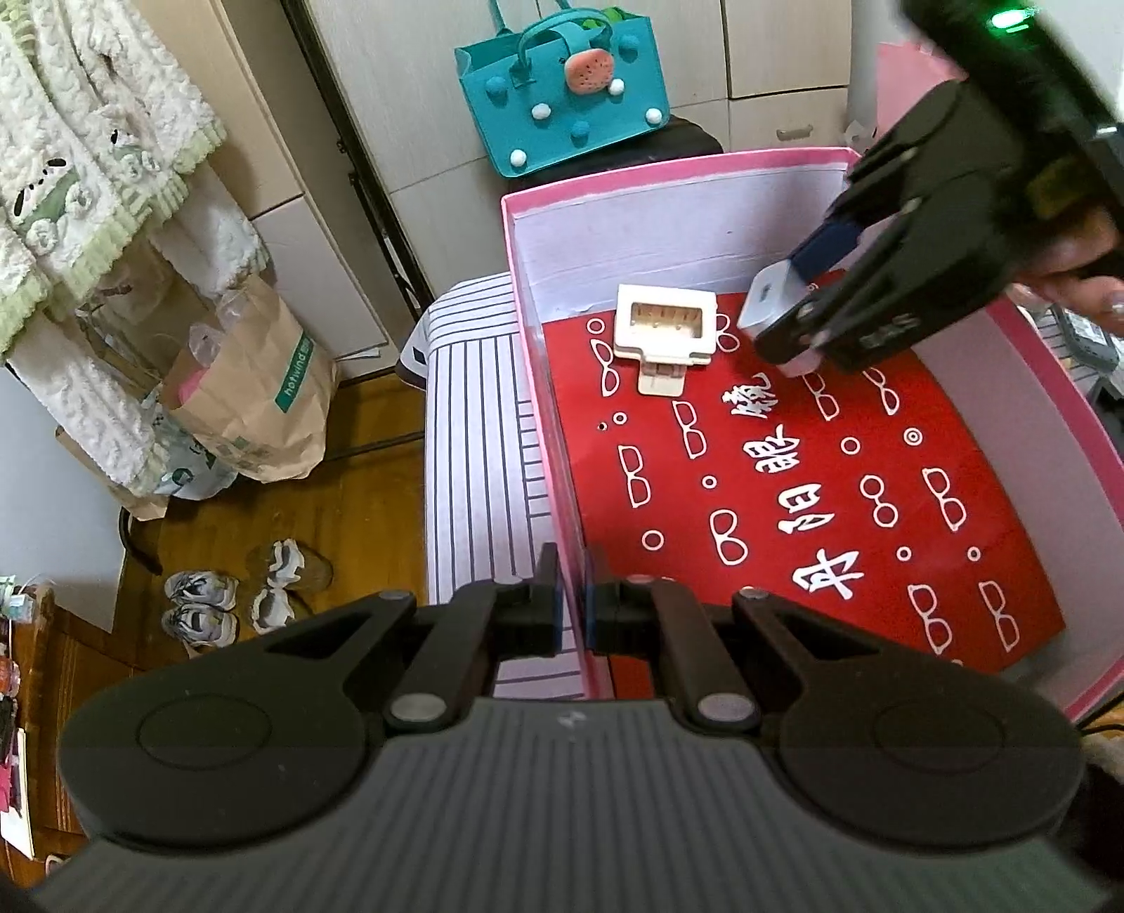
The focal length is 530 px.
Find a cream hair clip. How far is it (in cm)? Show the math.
Location: (666, 324)
Edges: (660, 397), (669, 287)
Size in the image = sqrt((669 - 660)**2 + (397 - 287)**2) = 110 px
Physical size ~ 5.6 cm
Depth = focal length * physical size / size in the image = 530 * 5.6 / 110 = 27.0 cm
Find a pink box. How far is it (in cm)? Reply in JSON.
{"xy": [674, 172], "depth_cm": 24.3}
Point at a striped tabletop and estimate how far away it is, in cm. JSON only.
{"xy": [478, 449], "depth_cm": 28.7}
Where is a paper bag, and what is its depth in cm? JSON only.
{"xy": [259, 392], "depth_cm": 82.8}
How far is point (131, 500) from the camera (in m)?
0.920
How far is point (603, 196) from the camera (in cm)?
25.0
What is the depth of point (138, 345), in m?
0.932
